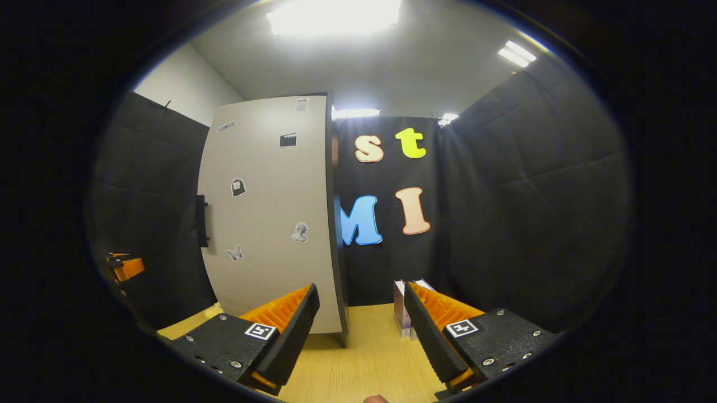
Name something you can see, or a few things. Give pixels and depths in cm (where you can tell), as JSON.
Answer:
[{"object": "handle", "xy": [200, 220]}, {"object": "door", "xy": [268, 213], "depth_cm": 43.2}]

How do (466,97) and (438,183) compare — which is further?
(466,97)

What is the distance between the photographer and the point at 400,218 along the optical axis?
95.8 centimetres

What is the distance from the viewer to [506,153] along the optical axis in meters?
0.605

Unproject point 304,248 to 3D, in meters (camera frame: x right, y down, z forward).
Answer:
(-0.137, 0.123, 0.422)

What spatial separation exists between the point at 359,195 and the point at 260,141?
0.632 meters

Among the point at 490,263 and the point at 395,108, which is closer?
the point at 490,263

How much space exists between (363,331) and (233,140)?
2.999 ft

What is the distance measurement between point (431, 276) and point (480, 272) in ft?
0.958

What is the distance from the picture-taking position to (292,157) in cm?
44.5

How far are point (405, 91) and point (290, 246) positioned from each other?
2544mm

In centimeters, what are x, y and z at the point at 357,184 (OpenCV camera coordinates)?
(-1.2, -13.5, 100.1)

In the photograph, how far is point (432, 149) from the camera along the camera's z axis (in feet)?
3.487

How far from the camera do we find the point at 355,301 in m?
0.888

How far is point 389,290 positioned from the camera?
2.914 feet

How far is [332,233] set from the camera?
424mm

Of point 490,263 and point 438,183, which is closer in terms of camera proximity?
point 490,263

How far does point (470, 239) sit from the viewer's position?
2.593 ft
